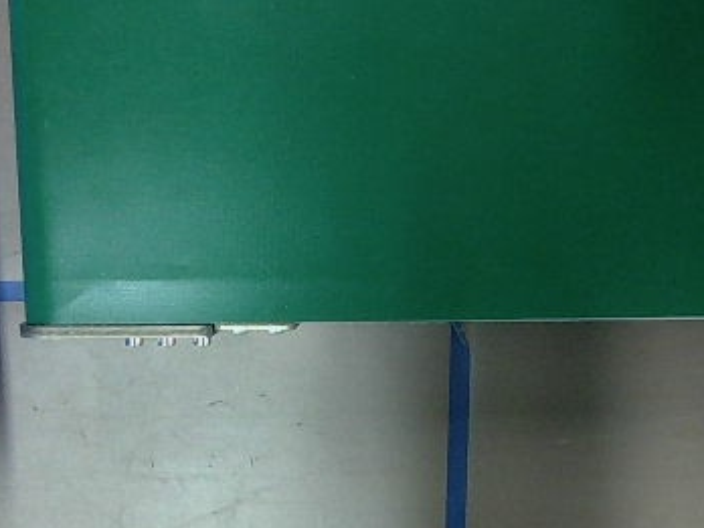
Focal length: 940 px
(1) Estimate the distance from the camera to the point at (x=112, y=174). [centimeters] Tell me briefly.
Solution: I'd say 38 cm.
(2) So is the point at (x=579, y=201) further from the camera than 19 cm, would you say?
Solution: Yes
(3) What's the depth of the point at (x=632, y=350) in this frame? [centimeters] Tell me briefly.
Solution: Roughly 45 cm from the viewpoint.
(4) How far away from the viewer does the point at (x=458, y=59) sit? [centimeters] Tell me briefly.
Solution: Around 38 cm.
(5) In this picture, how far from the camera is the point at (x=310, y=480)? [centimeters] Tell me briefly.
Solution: Around 46 cm.
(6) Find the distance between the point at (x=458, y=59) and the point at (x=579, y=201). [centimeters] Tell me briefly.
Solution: Approximately 7 cm.
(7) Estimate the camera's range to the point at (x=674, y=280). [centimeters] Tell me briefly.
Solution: Close to 38 cm.
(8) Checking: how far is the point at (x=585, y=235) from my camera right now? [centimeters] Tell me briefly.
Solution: It's roughly 38 cm from the lens.
